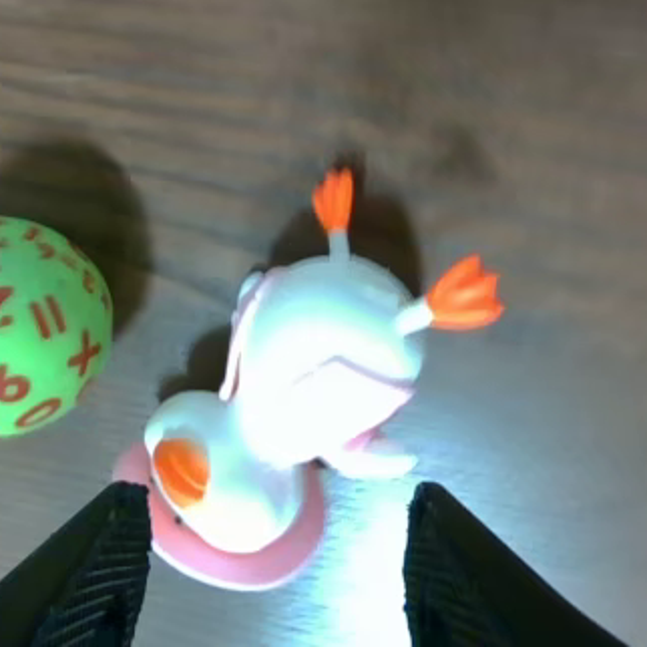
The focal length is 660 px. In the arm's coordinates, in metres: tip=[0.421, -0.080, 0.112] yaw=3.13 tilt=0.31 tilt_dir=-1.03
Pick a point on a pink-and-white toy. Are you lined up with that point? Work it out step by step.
Pink-and-white toy: at (332, 322)
Where the gripper would land: (310, 357)
Offset right in the image ~ 0.005 m
Offset up in the image ~ 0.009 m
Image right, in the arm's axes = (cos(yaw), sin(yaw)) = (cos(3.13), sin(3.13)) = (-1.000, 0.012)
Image up, in the arm's axes = (-sin(yaw), cos(yaw)) = (-0.012, -1.000)
Move = offset right * image right + offset up * image up = 0.005 * (-1.000, 0.012) + 0.009 * (-0.012, -1.000) = (-0.005, -0.009) m
New position = tip + move = (0.421, -0.080) + (-0.005, -0.009) = (0.416, -0.089) m
Distance to move = sqrt((-0.005)**2 + (-0.009)**2) = 0.010 m
Lined up (within 0.02 m)? 0.010 < 0.02, so yes
